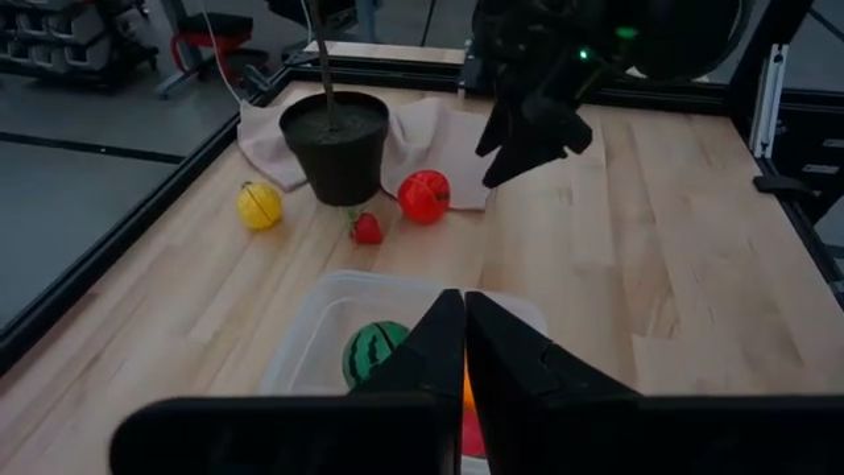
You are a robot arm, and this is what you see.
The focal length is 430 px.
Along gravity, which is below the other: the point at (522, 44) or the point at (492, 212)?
the point at (492, 212)
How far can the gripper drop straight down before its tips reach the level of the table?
0.245 m
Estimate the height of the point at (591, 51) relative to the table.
0.200 m
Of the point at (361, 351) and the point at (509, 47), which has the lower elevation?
the point at (361, 351)
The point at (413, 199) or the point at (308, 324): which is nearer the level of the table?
the point at (413, 199)
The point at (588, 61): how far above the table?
0.193 m
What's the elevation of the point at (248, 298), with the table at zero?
0.000 m
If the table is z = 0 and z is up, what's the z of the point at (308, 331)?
0.072 m
